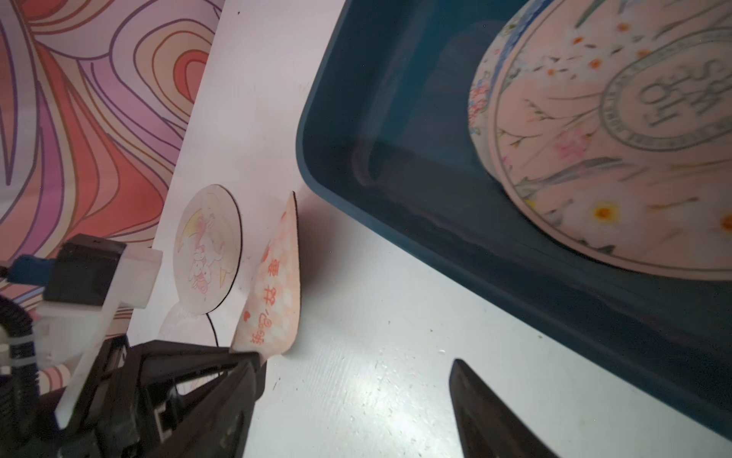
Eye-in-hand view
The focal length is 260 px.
(1) Checking: how far is the surface at (509, 353) from my camera right now? Reply in plain English.
Solution: 17.9 cm.
(2) What depth would a depth sensor at the camera report for the surface at (583, 378)? Reply in plain English.
Solution: That's 15.8 cm.
(3) Checking: how far is the surface at (304, 423) from my camera right now? Reply in plain English.
Solution: Its depth is about 25.5 cm.
(4) Which has the larger depth value, the surface at (241, 236) or the surface at (602, 261)? Reply in plain English.
Solution: The surface at (241, 236), by depth.
(5) how far away is the surface at (304, 423) from the surface at (509, 353)
Reply in plain English.
Solution: 20.2 cm
(6) Let me know the depth of the surface at (560, 290). Reply in plain English.
Solution: The depth is 16.1 cm.
(7) Tell me how far into the scene the surface at (604, 416) sits, measured from the camera. Reply in plain English.
Solution: Depth: 15.1 cm.
